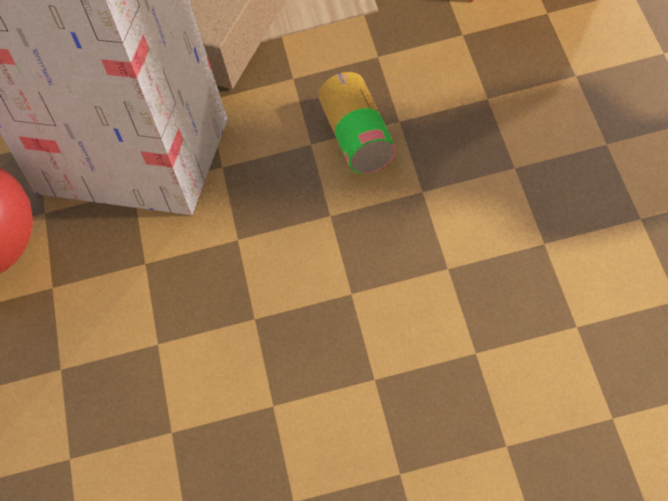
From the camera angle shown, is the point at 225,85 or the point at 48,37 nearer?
the point at 48,37

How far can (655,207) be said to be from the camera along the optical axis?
0.601 m

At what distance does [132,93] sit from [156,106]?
17mm

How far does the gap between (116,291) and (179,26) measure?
0.137 meters

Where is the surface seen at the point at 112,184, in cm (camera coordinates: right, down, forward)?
(-11.5, -3.4, 63.0)

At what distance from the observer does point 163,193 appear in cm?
62.4

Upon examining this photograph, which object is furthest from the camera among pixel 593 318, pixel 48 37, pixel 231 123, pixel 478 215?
pixel 231 123

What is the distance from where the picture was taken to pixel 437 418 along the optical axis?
1.818 feet

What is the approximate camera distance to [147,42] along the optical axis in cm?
55.2

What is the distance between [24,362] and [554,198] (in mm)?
276

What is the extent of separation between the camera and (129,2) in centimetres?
52.9

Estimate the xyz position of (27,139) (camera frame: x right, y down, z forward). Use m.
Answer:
(-0.155, -0.056, 0.613)

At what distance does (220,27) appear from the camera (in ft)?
2.160

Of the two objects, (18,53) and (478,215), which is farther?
(478,215)

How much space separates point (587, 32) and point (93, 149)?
10.84 inches

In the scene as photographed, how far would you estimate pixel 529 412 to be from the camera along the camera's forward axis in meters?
0.550

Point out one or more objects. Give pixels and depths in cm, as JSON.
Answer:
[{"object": "battery", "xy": [356, 123], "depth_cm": 62.2}]

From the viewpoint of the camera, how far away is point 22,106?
1.931 ft
